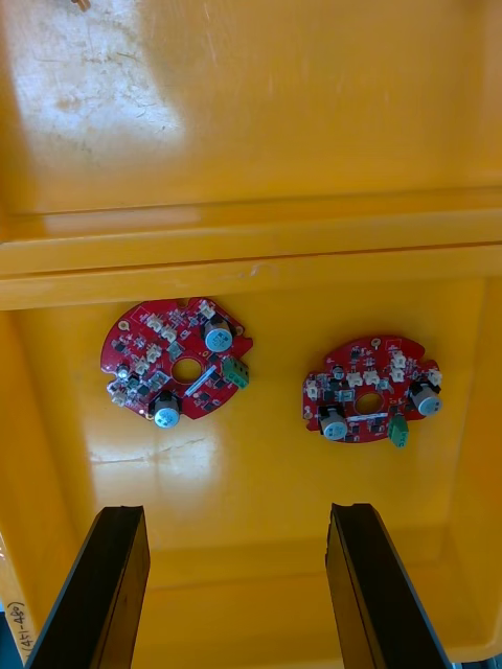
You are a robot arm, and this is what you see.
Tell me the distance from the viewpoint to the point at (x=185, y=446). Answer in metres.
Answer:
Around 0.295 metres
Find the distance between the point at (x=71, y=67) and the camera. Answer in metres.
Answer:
Around 0.209 metres
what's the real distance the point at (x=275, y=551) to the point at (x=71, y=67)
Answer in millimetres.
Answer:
Around 364 millimetres
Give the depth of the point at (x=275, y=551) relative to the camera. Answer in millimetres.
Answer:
Around 338 millimetres
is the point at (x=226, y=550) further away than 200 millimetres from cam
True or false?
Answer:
True
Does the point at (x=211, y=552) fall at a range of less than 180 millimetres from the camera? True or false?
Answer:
False
